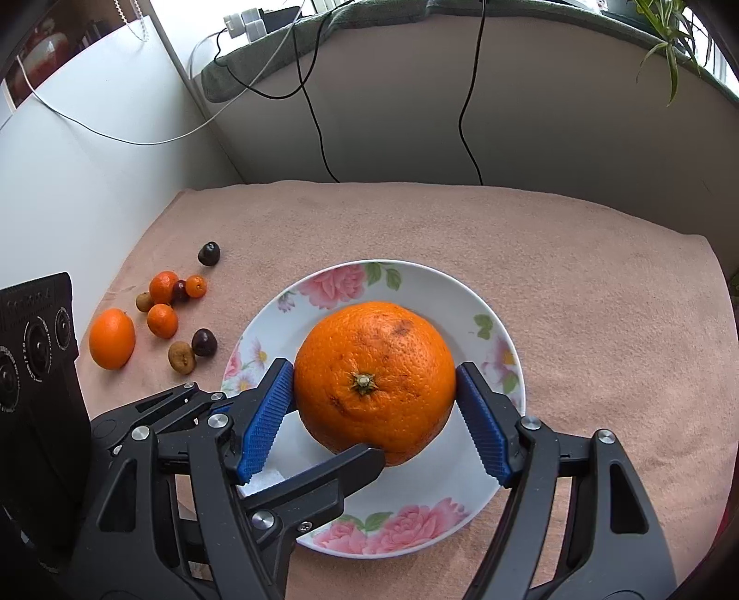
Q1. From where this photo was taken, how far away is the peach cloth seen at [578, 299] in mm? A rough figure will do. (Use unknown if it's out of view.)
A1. 167 mm

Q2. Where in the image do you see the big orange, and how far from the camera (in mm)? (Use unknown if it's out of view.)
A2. [374, 383], 97 mm

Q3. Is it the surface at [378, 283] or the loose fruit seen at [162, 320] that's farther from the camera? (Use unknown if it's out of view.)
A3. the loose fruit seen at [162, 320]

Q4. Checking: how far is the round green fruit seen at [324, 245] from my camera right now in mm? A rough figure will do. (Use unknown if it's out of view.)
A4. unknown

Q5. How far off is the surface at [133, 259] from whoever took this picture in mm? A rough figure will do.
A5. 363 mm

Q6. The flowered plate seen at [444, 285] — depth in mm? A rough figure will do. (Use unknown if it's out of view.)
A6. 169 mm

